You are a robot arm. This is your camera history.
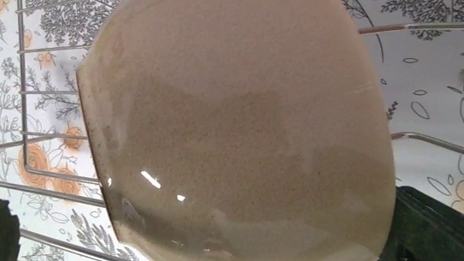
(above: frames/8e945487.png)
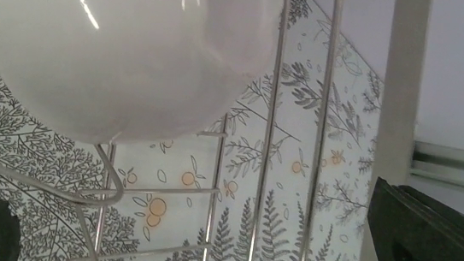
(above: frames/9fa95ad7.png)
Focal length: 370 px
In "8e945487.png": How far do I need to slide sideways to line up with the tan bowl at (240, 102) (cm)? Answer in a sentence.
Lining my fingers up with the tan bowl at (240, 102) takes a sideways move of 1.0cm to the right.
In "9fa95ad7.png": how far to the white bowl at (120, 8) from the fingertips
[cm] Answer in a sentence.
From the end effector fingertips to the white bowl at (120, 8) it is 5.6cm.
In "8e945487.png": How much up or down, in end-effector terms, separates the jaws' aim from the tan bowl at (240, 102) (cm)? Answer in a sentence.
On the wrist cam picture, the tan bowl at (240, 102) is away from where the fingers aim, vertically, by 3.4cm up.
